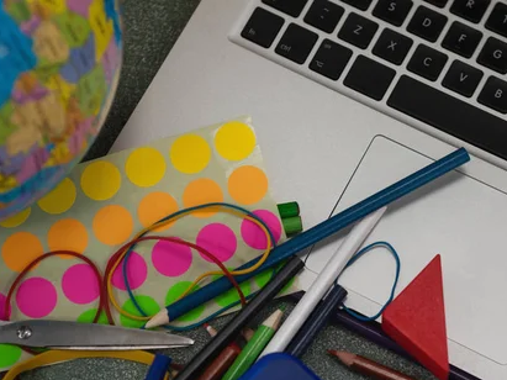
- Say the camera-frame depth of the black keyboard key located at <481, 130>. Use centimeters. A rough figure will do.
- 57 cm
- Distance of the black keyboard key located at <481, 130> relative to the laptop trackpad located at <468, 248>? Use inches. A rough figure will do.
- 2 in
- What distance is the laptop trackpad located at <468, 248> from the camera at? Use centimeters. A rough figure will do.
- 56 cm
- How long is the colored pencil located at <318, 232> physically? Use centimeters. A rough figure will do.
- 17 cm
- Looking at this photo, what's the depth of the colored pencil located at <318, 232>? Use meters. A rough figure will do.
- 0.56 m
